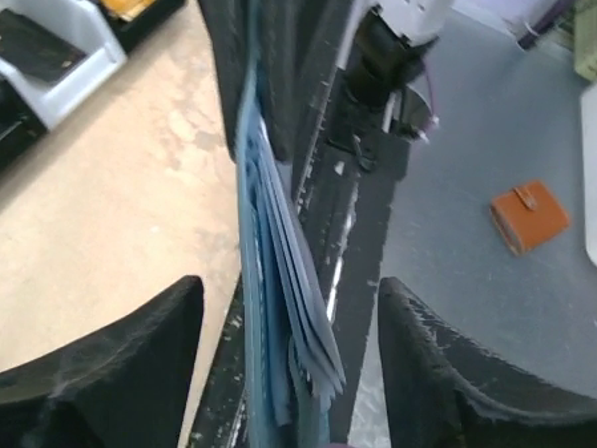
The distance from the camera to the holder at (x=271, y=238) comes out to 124 mm.
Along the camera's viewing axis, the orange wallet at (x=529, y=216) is 666 mm out.
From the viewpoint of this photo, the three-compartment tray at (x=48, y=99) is 510 mm away.
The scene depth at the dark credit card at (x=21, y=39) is 564 mm.
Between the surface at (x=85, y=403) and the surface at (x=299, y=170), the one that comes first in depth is the surface at (x=85, y=403).
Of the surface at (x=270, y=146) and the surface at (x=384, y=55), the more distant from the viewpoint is the surface at (x=384, y=55).
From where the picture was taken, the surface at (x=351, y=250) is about 588 mm away.
